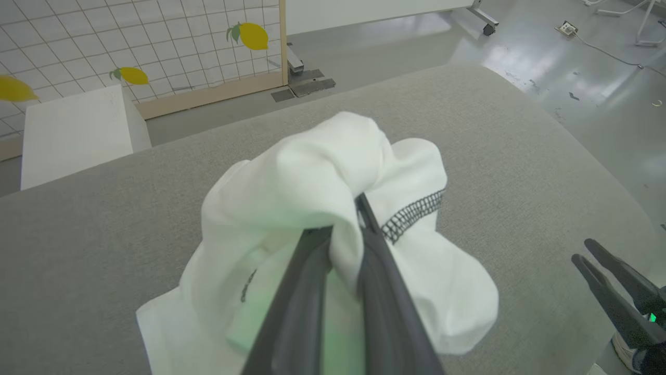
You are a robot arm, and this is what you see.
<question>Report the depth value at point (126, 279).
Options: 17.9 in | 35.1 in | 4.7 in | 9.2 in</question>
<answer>9.2 in</answer>
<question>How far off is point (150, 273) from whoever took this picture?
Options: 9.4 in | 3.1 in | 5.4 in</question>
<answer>9.4 in</answer>
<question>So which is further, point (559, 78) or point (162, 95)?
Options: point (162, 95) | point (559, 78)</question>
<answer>point (559, 78)</answer>
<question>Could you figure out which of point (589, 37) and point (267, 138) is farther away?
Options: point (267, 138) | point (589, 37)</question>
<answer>point (589, 37)</answer>
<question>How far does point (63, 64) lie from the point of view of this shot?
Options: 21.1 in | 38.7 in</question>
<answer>21.1 in</answer>
